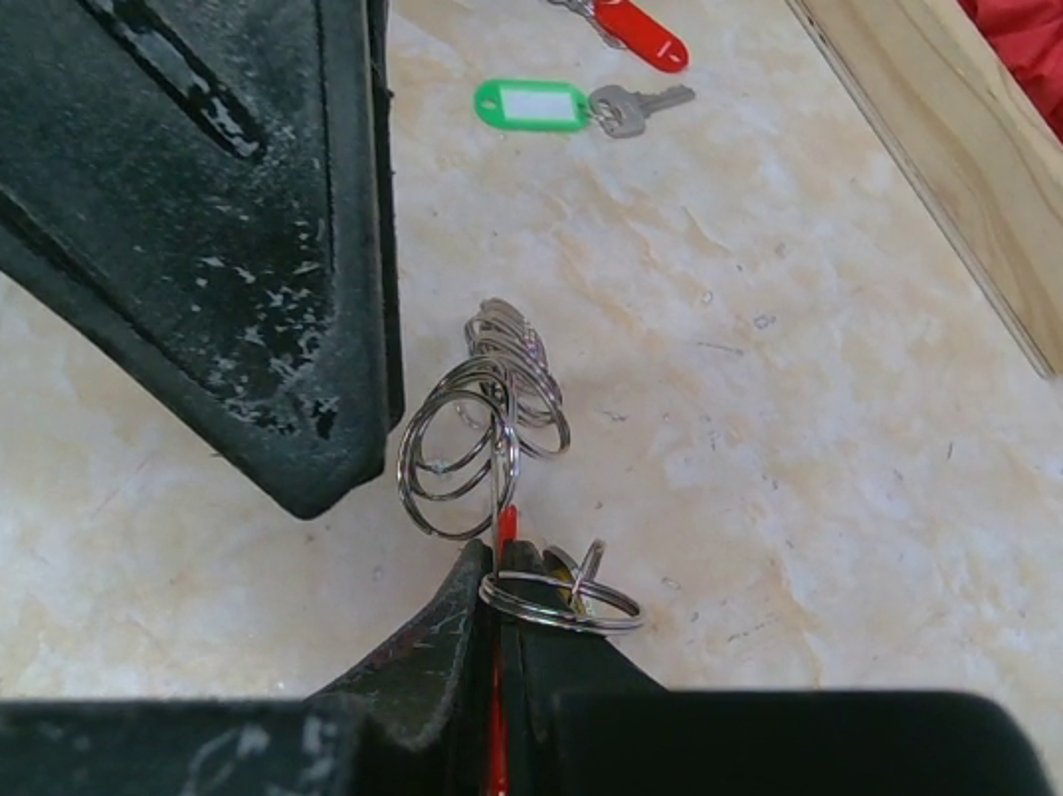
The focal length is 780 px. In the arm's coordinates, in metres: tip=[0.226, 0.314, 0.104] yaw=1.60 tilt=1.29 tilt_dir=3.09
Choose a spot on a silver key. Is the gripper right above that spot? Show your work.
Silver key: pixel (618, 107)
Spot straight below the gripper: (424, 634)
Offset right in the picture ≈ 0.067 m
Offset up in the picture ≈ 0.220 m
Picture right, in the arm's axes = (cos(yaw), sin(yaw)) = (cos(1.60), sin(1.60)) = (-0.029, 1.000)
Picture up, in the arm's axes = (-sin(yaw), cos(yaw)) = (-1.000, -0.029)
Move = offset right · picture right + offset up · picture up = 0.067 · (-0.029, 1.000) + 0.220 · (-1.000, -0.029) = (-0.222, 0.061) m
New position = tip + move = (0.226, 0.314) + (-0.222, 0.061) = (0.004, 0.375) m
Distance to move = √((-0.222)² + 0.061²) = 0.230 m
Lined up (within 0.02 m)? 0.230 ≥ 0.02, so no
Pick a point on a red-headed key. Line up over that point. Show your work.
Red-headed key: pixel (618, 16)
Spot straight below the gripper: (424, 634)
Offset right in the picture ≈ 0.068 m
Offset up in the picture ≈ 0.268 m
Picture right, in the arm's axes = (cos(yaw), sin(yaw)) = (cos(1.60), sin(1.60)) = (-0.029, 1.000)
Picture up, in the arm's axes = (-sin(yaw), cos(yaw)) = (-1.000, -0.029)
Move = offset right · picture right + offset up · picture up = 0.068 · (-0.029, 1.000) + 0.268 · (-1.000, -0.029) = (-0.270, 0.060) m
New position = tip + move = (0.226, 0.314) + (-0.270, 0.060) = (-0.044, 0.374) m
Distance to move = √((-0.270)² + 0.060²) = 0.277 m
Lined up already (within 0.02 m)? 0.277 ≥ 0.02, so no
